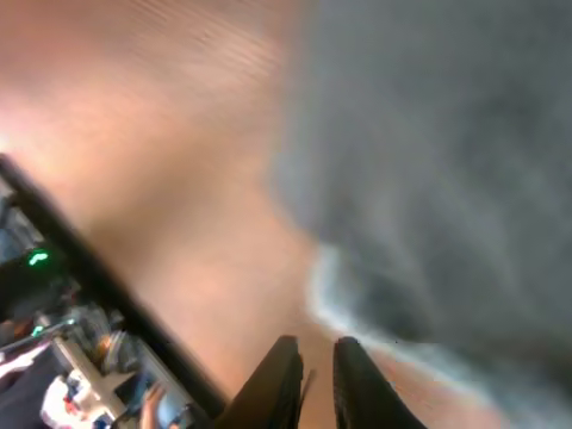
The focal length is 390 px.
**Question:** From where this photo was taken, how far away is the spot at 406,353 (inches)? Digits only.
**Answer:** 5.2

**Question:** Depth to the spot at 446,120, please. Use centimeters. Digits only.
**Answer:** 8.2

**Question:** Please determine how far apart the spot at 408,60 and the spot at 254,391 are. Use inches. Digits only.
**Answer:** 2.9

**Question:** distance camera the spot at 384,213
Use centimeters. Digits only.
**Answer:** 10.8

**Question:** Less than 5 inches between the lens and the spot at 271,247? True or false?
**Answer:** false

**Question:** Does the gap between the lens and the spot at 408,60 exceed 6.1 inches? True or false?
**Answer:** false

